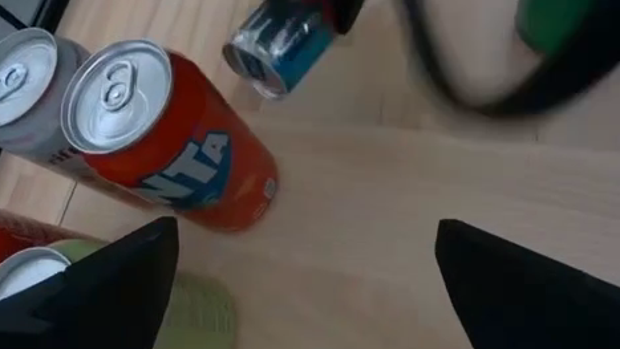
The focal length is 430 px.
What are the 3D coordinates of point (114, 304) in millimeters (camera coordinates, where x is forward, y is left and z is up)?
(70, 33, -22)

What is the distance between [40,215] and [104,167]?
254 millimetres

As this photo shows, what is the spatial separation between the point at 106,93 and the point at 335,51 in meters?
0.22

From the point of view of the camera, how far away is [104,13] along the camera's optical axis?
1.443ft

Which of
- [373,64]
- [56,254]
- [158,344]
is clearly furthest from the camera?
[373,64]

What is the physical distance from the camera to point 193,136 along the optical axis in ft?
0.57

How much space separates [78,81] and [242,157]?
8.2 cm

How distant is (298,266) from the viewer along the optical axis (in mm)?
251

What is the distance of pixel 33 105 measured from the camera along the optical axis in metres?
0.18

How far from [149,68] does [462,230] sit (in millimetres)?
134

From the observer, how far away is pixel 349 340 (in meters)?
0.23

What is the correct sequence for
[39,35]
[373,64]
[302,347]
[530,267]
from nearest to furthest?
[530,267], [39,35], [302,347], [373,64]

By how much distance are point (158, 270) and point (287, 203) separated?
0.18 metres

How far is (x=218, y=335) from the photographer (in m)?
0.22

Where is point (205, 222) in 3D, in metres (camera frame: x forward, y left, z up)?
(0.234, 0.058, -0.026)

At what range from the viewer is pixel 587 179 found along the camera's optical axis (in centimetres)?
23.2

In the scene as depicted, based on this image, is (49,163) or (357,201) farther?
(357,201)

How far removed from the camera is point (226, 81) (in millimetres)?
365

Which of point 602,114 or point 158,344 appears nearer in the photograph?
point 158,344

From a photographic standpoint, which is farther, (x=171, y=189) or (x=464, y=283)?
(x=171, y=189)

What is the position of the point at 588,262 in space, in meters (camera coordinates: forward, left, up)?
(0.218, -0.133, -0.042)

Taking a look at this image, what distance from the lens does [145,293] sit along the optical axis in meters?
0.08

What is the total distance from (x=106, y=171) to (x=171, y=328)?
70mm
